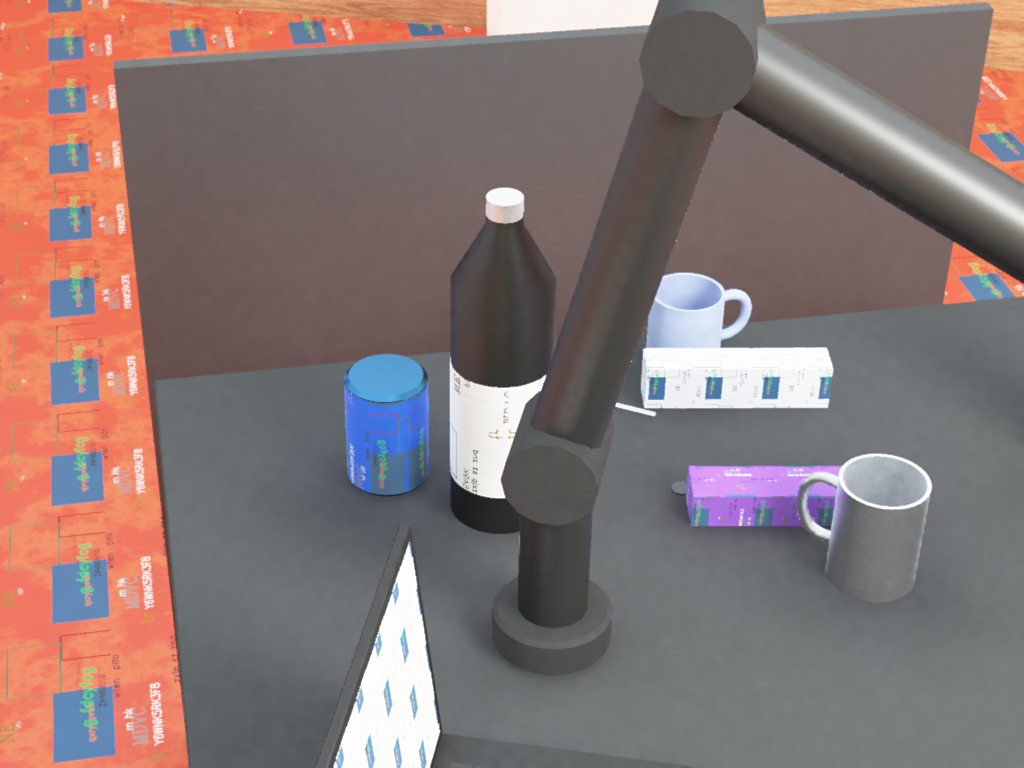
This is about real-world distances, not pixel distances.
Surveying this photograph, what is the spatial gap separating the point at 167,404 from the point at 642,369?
18.09 inches

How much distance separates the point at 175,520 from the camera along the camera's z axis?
65.25 inches

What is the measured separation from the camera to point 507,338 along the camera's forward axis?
1536 millimetres

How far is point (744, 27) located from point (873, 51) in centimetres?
94.4

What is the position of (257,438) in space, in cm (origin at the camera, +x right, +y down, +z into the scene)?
(-23.9, 5.1, 176.2)

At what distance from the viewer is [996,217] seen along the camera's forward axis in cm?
122.8

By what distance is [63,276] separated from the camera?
3411mm

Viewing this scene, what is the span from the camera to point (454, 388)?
1594 millimetres

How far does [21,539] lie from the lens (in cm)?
278.4

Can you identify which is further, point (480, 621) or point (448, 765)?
point (480, 621)

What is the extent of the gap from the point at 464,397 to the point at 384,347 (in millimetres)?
595

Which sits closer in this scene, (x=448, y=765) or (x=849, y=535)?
(x=448, y=765)

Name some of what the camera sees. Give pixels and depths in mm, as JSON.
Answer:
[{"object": "can", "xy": [387, 424], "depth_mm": 1642}]

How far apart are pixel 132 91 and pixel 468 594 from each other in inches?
27.11

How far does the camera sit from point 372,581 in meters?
1.59

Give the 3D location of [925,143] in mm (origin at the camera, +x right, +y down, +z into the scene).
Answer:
(269, -156, 1222)

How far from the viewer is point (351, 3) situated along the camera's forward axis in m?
4.38
